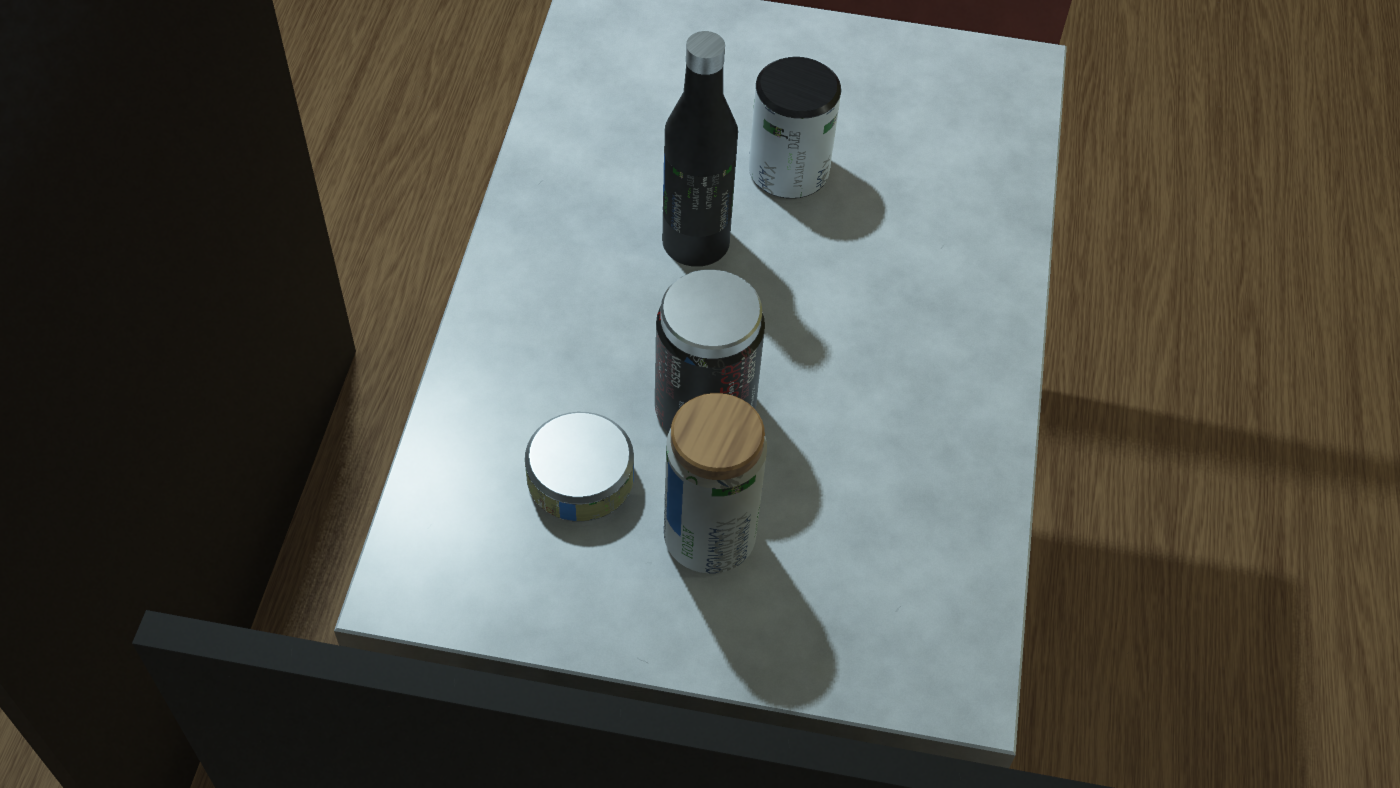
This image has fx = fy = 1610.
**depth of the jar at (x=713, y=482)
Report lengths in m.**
approximately 1.12 m

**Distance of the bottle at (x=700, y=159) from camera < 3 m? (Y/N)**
Y

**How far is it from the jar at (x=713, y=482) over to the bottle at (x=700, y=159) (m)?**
approximately 0.30 m

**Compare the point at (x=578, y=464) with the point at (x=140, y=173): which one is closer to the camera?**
the point at (x=578, y=464)

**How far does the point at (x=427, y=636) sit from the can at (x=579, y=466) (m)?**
approximately 0.17 m

